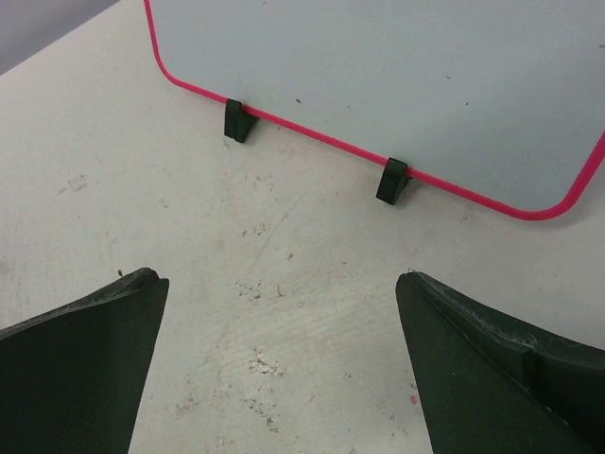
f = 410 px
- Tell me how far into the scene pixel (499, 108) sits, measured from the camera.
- 224mm
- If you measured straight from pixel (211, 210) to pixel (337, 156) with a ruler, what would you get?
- 117mm
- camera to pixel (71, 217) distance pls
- 404mm
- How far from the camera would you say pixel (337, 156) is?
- 326mm
